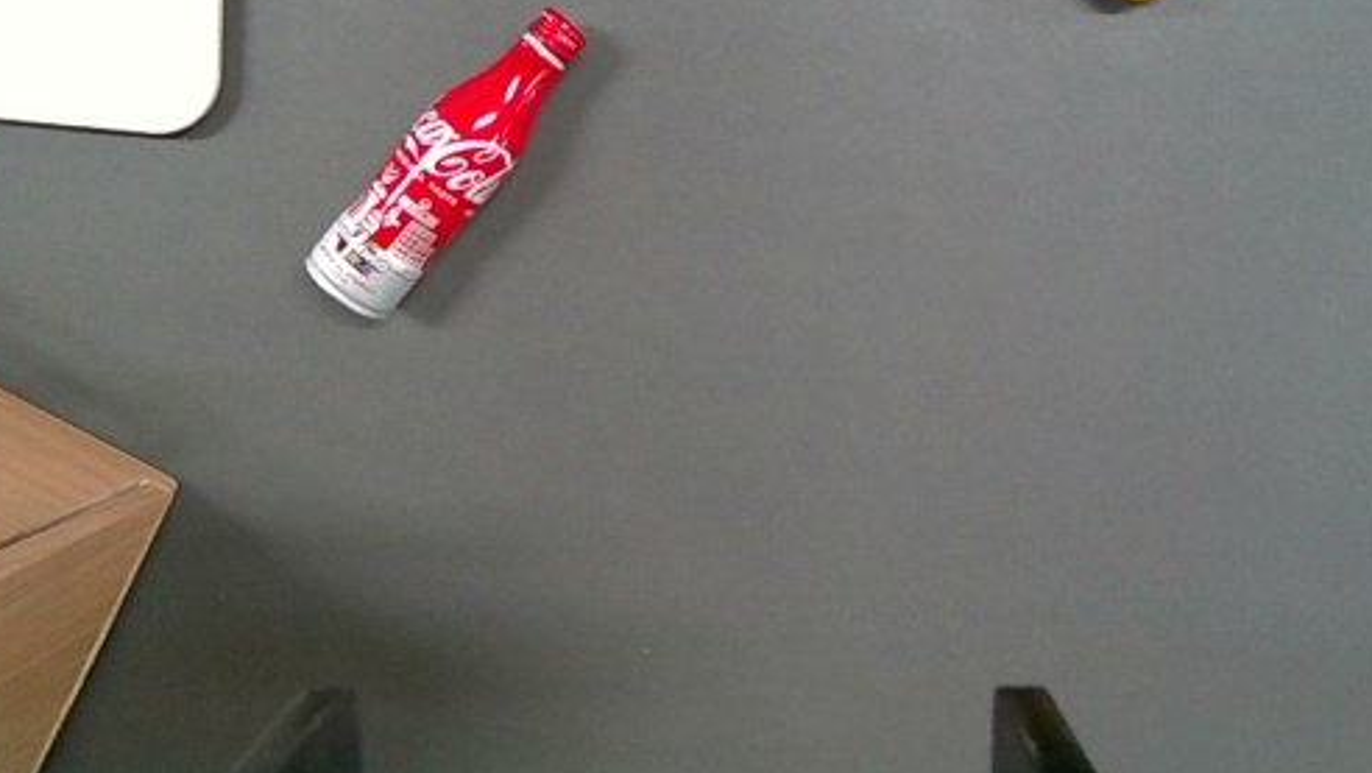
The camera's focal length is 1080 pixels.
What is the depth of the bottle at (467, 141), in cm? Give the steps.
True size ≈ 18.7 cm
Edge pixels: (335, 301), (567, 22)
Size in pixels = √((567 − 335)² + (301 − 22)²) = 363 px
Depth = focal length × true size / size in pixels = 1080 × 18.7 / 363 = 55.6 cm
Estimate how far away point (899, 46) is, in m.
0.59
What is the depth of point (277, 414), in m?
0.61
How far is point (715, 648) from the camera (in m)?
0.63
